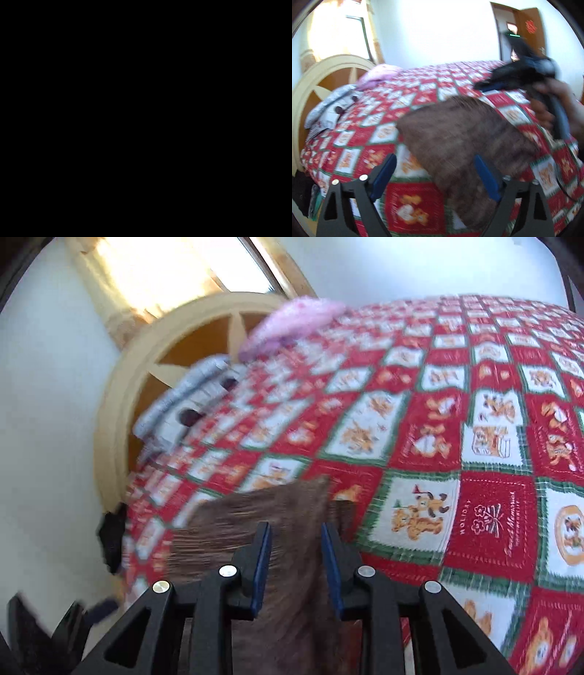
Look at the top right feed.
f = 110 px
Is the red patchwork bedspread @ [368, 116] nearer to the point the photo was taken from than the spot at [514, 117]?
no

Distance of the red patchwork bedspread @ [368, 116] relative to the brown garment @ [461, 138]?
about 37.0cm

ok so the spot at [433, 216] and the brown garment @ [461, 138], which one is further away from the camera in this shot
the brown garment @ [461, 138]

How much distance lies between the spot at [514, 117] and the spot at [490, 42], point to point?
about 243.5cm

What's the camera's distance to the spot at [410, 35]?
about 160.9cm

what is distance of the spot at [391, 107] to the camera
about 43.0cm

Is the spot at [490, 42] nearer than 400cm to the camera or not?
yes

